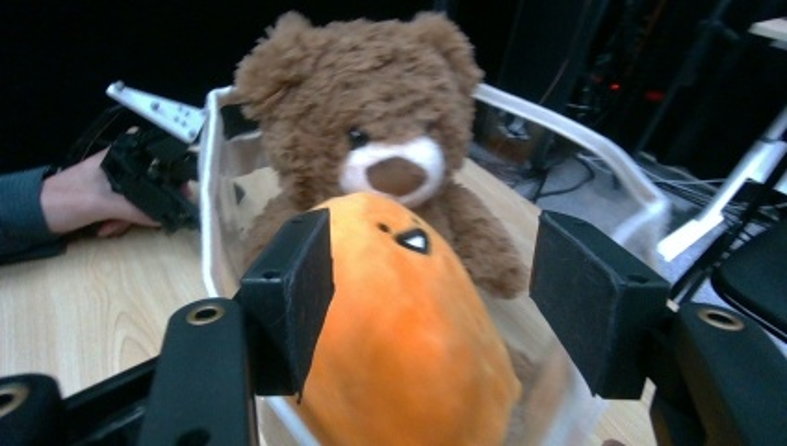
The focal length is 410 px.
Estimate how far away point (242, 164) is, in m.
0.257
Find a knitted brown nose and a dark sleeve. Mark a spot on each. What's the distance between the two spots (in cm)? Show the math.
Knitted brown nose: pixel (398, 177), depth ≈ 22.1 cm
Dark sleeve: pixel (28, 242), depth ≈ 36.0 cm
Gap across the image ≈ 33.3 cm
Depth gap = 36.0 − 22.1 = 13.9 cm
Straight-line distance = √(gap across the image² + depth gap²) = √(33.3² + 13.9²) = 36.1 cm
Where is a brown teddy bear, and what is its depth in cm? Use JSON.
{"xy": [353, 88], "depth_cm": 21.6}
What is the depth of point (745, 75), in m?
1.458
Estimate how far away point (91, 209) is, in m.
0.361
